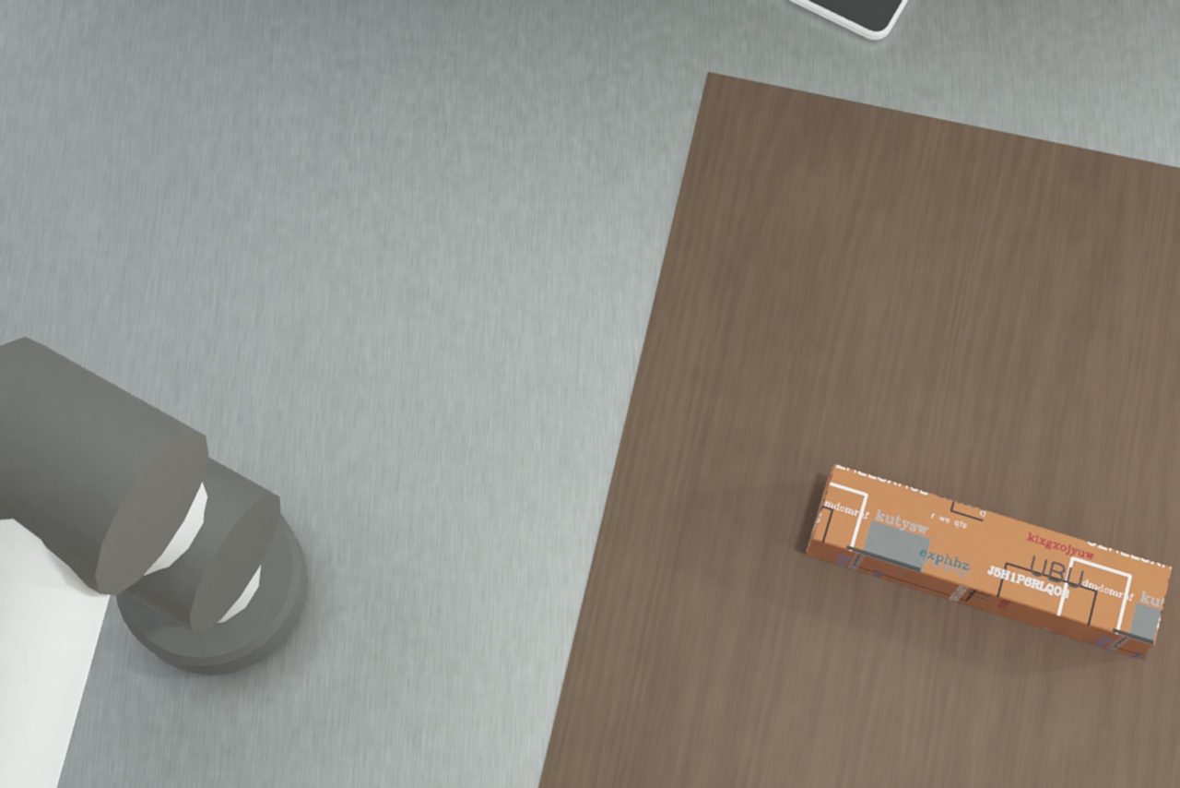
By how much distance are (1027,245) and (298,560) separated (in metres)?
0.486

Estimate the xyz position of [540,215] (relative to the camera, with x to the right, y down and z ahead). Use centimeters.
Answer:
(-3.1, -11.2, 113.9)

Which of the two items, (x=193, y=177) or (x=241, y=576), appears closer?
(x=241, y=576)

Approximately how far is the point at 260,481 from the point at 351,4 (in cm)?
32.8

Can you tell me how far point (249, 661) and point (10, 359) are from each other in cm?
31.5

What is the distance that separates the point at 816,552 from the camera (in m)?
1.053

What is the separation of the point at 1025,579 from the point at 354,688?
0.386 meters

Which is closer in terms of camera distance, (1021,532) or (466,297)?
(1021,532)

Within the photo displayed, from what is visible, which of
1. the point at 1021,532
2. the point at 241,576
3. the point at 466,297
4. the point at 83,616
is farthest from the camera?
the point at 466,297

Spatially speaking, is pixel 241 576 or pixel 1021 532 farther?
pixel 1021 532

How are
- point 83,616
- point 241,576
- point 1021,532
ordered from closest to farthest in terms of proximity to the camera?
point 83,616, point 241,576, point 1021,532

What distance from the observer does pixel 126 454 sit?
0.748m

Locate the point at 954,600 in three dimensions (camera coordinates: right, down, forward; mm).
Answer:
(211, 119, 1053)

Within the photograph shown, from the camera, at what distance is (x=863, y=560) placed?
103.8 cm

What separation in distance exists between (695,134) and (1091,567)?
36.5 centimetres

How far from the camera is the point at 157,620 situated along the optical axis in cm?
101.8

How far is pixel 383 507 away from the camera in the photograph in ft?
3.531

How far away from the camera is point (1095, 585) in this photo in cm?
102.1

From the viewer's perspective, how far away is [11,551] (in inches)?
29.76

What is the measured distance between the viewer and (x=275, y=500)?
92.9cm

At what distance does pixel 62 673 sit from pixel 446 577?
1.071 ft

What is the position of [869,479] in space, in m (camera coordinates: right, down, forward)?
(0.160, 0.049, 1.041)

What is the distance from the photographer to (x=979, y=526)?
1032 millimetres
